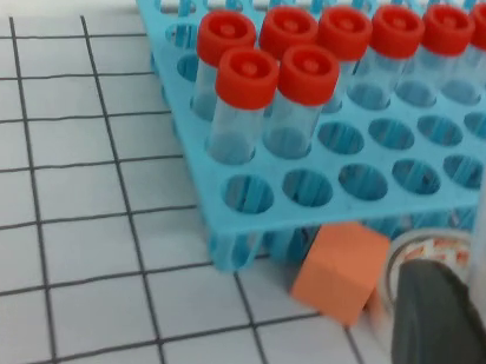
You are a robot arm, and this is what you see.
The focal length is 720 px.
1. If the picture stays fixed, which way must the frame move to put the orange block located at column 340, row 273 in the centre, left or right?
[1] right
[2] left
[1]
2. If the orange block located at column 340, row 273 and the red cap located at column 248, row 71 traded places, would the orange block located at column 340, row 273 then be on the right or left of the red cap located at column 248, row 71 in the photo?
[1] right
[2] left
[2]
